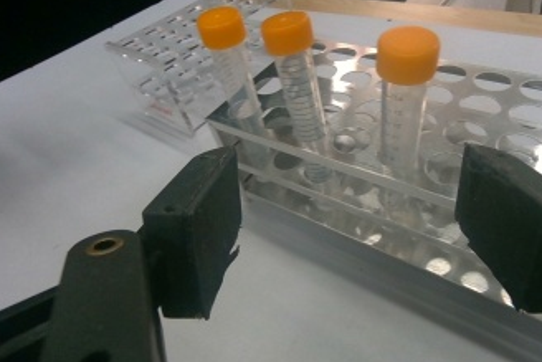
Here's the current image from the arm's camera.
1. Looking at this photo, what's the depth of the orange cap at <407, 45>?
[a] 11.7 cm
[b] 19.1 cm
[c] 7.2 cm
[a] 11.7 cm
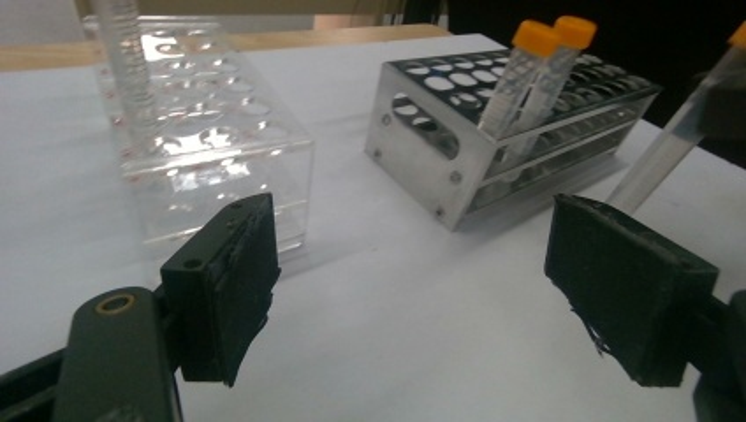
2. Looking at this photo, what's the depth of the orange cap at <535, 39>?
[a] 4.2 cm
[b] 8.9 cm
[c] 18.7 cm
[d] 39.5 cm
[c] 18.7 cm
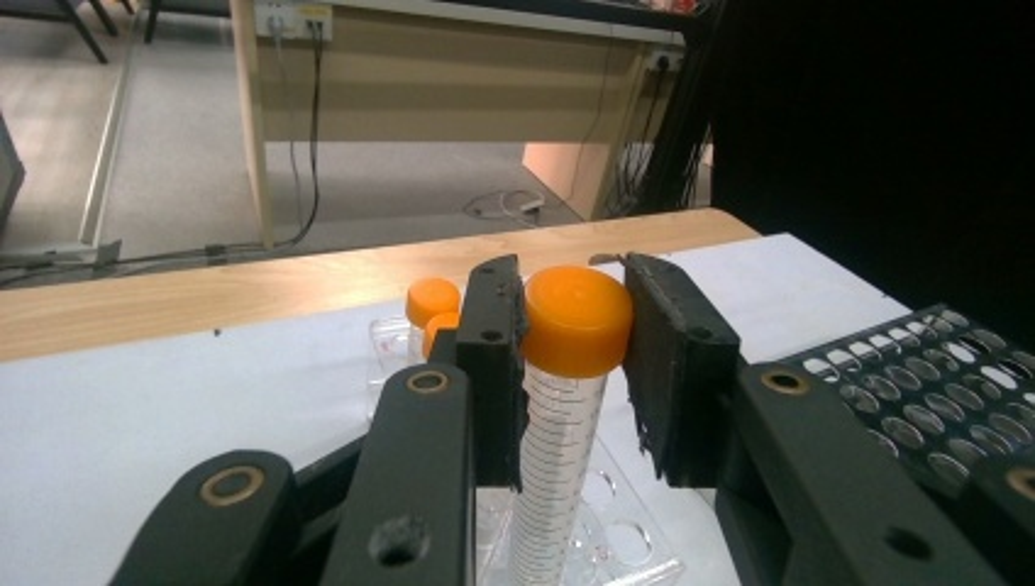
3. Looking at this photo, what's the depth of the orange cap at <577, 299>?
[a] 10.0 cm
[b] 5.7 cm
[a] 10.0 cm
